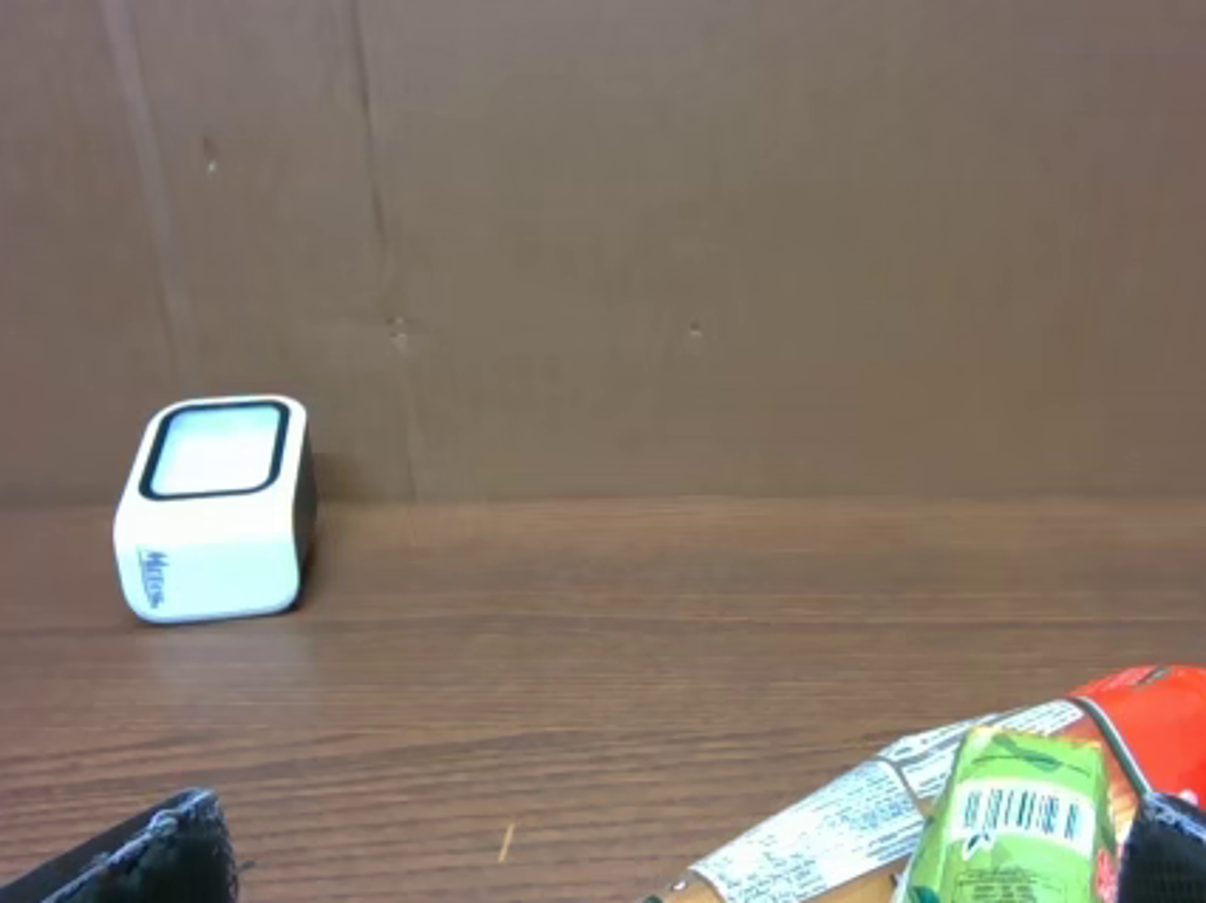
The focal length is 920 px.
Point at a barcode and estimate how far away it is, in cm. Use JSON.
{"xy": [1003, 808], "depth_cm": 23.9}
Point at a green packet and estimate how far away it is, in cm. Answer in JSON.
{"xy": [1014, 864], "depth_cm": 22.3}
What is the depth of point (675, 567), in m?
0.552
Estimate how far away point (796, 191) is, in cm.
56.9
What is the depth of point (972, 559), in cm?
55.8
